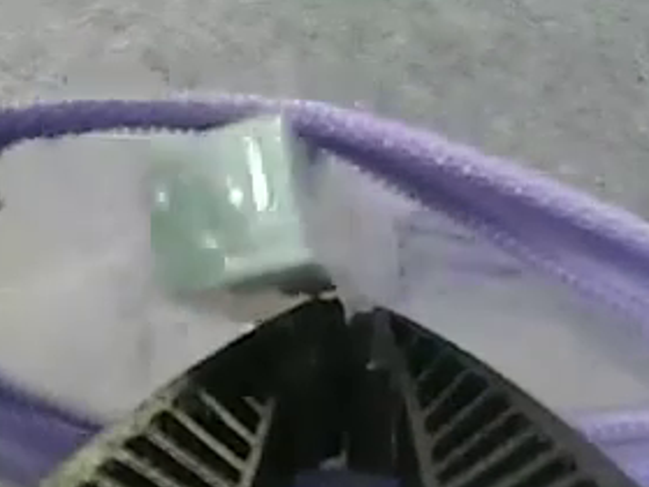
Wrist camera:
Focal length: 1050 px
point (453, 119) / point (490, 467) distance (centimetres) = 27.0
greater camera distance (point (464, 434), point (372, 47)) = point (372, 47)
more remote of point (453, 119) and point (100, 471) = point (453, 119)
